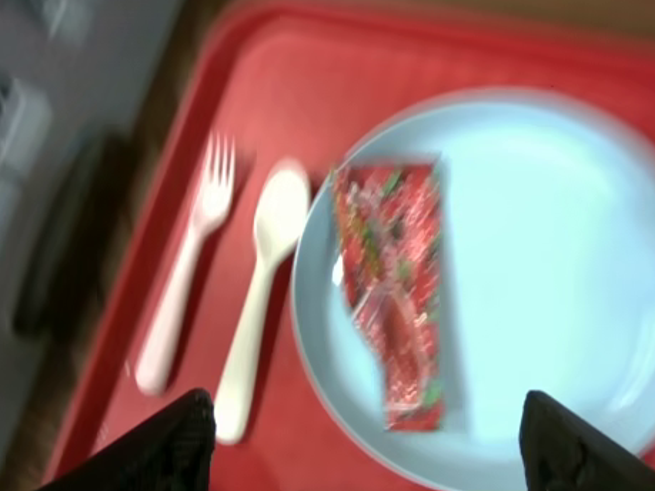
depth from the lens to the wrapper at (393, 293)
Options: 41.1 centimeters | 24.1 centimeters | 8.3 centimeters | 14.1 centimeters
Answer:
24.1 centimeters
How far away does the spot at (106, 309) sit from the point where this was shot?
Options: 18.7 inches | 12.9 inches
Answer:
12.9 inches
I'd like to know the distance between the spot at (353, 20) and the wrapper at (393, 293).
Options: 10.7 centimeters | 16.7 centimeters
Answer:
16.7 centimeters
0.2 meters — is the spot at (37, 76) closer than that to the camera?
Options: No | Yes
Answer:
No
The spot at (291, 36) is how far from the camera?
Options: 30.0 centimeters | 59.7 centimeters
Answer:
30.0 centimeters
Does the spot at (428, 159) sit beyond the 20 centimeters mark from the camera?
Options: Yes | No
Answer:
Yes
